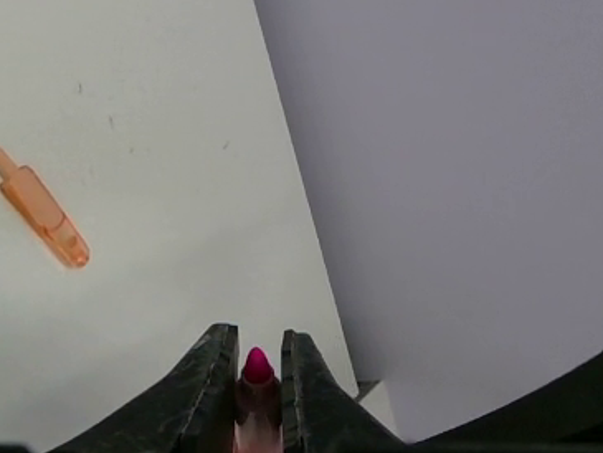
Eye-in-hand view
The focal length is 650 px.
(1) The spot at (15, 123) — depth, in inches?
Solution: 19
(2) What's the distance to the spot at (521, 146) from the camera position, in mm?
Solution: 689
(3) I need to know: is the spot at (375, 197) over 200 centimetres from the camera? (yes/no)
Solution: No.
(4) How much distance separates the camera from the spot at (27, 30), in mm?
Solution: 494
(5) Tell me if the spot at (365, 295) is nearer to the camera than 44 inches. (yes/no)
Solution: Yes.
